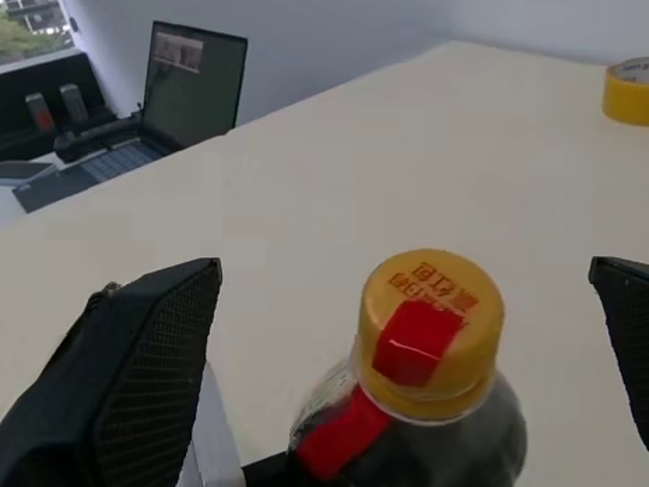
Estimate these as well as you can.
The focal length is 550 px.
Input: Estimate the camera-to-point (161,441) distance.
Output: Approximately 7.6 cm.
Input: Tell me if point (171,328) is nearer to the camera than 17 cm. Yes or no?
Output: Yes.
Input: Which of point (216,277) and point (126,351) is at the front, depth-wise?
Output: Point (126,351).
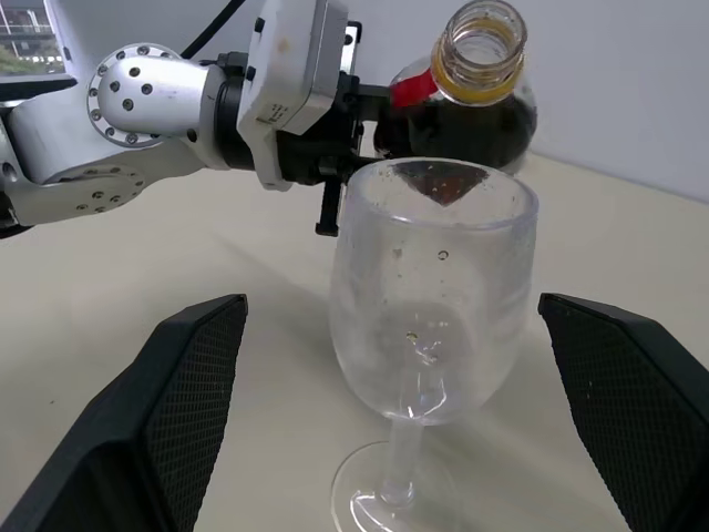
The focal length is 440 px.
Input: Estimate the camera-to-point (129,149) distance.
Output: Approximately 24.3 cm.
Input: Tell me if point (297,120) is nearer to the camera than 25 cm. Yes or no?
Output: Yes.
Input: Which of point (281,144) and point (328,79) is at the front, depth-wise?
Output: Point (328,79).
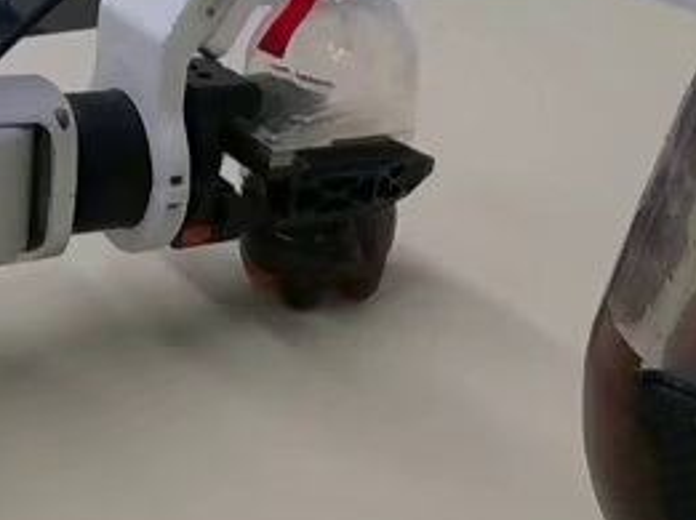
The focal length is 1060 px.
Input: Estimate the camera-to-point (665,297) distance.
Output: Approximately 16.7 cm.
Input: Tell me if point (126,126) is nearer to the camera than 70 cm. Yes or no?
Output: Yes.
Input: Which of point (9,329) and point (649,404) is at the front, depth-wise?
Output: Point (649,404).
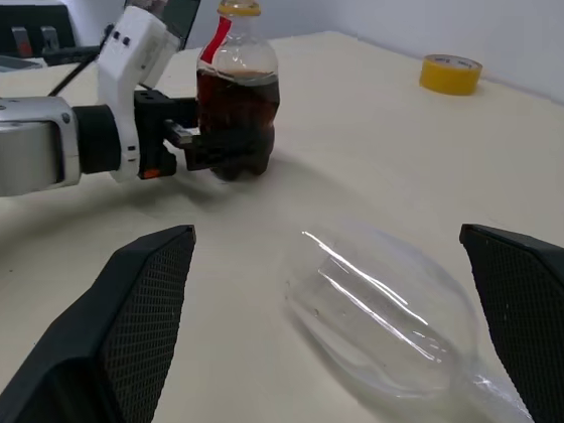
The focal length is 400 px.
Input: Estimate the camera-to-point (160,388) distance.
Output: Approximately 7.7 cm.
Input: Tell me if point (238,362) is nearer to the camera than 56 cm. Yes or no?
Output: Yes.
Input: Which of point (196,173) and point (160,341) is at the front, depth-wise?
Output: Point (160,341).
